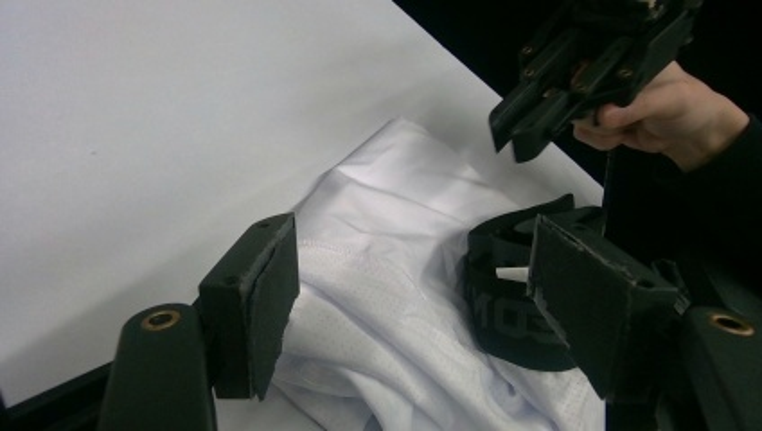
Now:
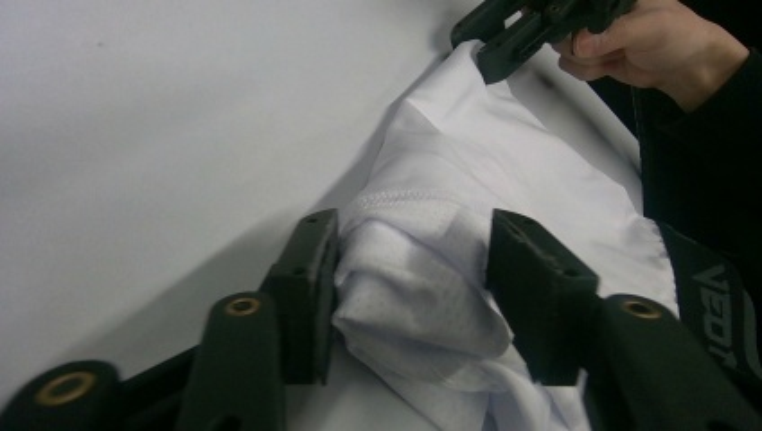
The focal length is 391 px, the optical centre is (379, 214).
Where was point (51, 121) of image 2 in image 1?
[52, 207]
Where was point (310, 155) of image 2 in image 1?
[244, 219]
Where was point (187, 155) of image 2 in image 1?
[146, 224]
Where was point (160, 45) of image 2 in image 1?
[136, 147]
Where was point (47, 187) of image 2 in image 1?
[45, 251]
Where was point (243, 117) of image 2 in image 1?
[193, 194]
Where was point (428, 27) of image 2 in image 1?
[375, 105]
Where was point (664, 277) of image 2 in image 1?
hidden
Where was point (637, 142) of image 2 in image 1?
[598, 186]
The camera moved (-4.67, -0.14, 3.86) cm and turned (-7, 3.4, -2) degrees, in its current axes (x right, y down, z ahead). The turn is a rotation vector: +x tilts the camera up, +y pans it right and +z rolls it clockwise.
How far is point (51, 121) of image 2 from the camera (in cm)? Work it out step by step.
Match in image 1: (52, 207)
Lens distortion: small
Corrected for the turn = (52, 207) rotated by (7, -3.4, 2) degrees = (7, 144)
Disparity in x = 7 - 51 = -44 px
Pixels from centre = 7 - 379 = -372 px
Depth = (focal length × move right - pixels from centre × move ahead) / disparity = (391 × (-4.67) - (-372) × 3.86) / (-44) = (-1825.97 - (-1435.92)) / (-44) = -390.05 / (-44) = 8.9 cm
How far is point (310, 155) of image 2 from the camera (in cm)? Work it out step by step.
Match in image 1: (244, 219)
Lens distortion: small
Corrected for the turn = (244, 219) rotated by (7, -3.4, 2) degrees = (217, 165)
Disparity in x = 217 - 310 = -93 px
Pixels from centre = 217 - 379 = -162 px
Depth = (focal length × move right - pixels from centre × move ahead) / disparity = (391 × (-4.67) - (-162) × 3.86) / (-93) = (-1825.97 - (-625.32)) / (-93) = -1200.65 / (-93) = 12.9 cm
